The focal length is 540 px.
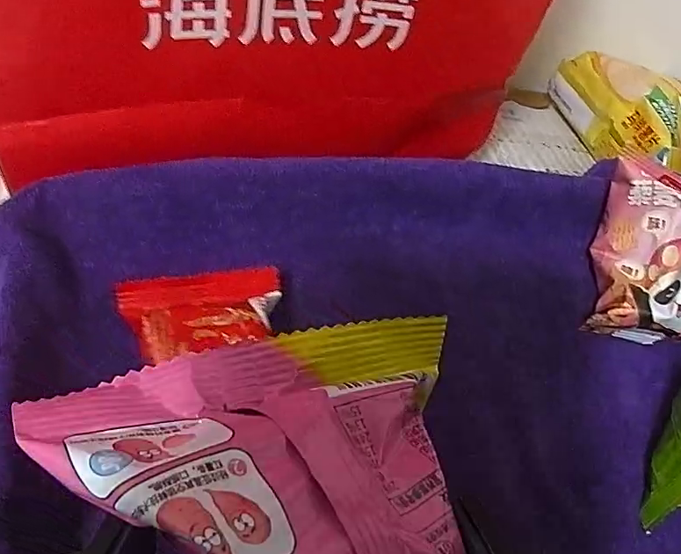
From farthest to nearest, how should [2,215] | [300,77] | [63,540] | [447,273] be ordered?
[447,273], [300,77], [2,215], [63,540]

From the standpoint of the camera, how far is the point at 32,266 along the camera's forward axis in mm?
156

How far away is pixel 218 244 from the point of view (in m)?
0.192

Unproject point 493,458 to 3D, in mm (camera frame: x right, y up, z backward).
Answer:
(55, -62, -176)

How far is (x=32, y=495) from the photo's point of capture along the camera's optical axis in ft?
0.388

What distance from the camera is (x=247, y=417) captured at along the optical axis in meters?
0.099

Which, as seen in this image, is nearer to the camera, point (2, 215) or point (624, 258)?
point (2, 215)

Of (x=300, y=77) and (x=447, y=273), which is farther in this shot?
(x=447, y=273)

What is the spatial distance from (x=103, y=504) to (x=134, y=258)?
0.374 feet

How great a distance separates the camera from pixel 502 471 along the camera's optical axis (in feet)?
0.571

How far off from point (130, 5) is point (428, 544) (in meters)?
0.177

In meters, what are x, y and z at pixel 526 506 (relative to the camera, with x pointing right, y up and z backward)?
(0.067, -0.077, -0.168)

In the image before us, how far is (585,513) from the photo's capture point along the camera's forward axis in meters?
0.170

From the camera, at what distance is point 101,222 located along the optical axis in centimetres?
17.8

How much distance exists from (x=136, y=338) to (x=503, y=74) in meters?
0.184

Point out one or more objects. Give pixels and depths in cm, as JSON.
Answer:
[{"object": "yellow packet", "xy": [359, 348], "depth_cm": 12.9}, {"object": "purple cloth", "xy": [528, 327], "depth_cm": 21.4}, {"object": "small red packet", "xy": [202, 313], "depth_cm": 16.6}, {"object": "pink snack packet", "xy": [271, 510], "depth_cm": 8.7}]

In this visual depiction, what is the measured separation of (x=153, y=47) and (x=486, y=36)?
0.416ft

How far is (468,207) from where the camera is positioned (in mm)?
222
